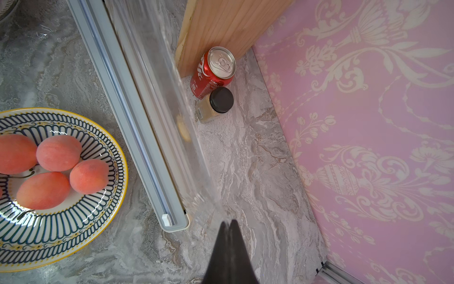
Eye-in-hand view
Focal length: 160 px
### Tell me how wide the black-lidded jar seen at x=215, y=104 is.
0.038 meters

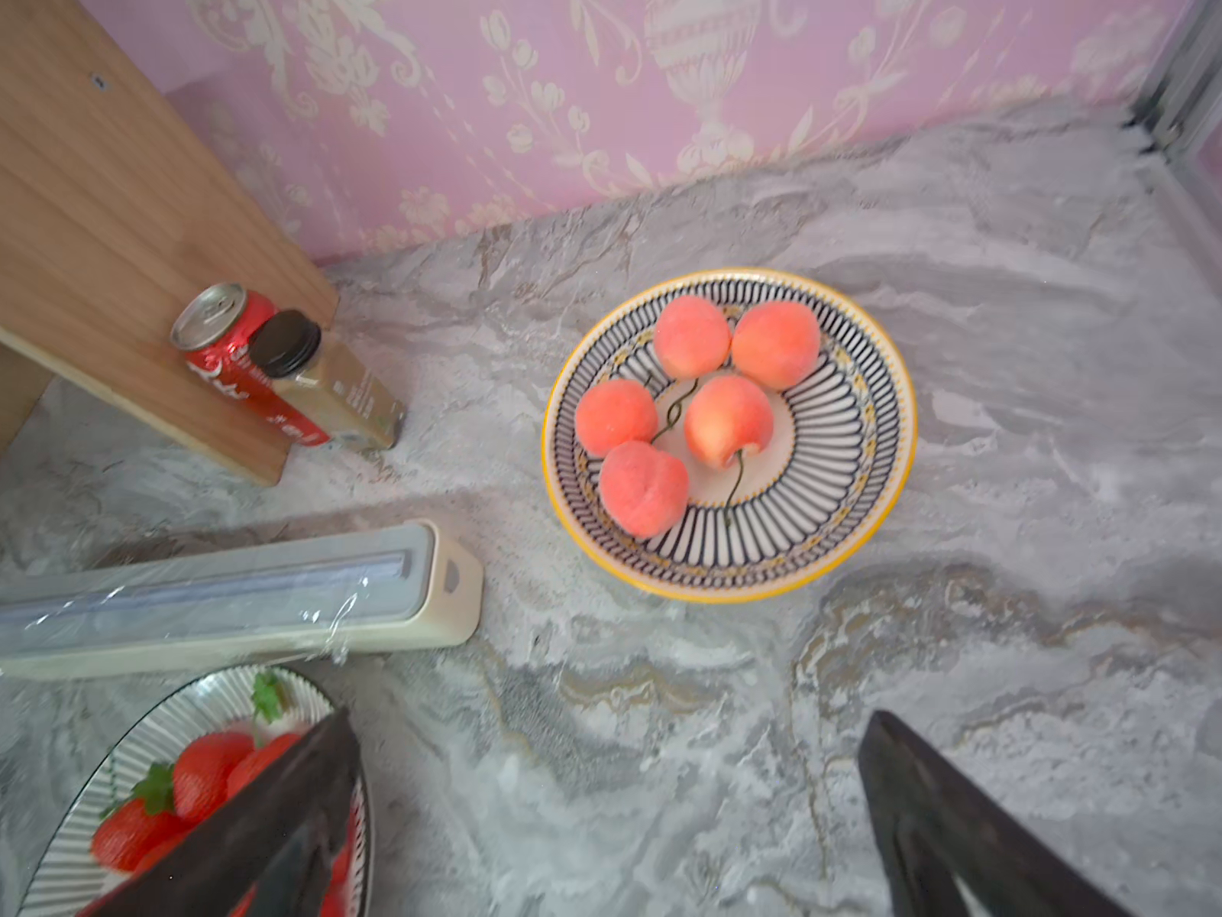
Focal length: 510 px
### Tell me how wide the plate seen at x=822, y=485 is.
0.207 meters

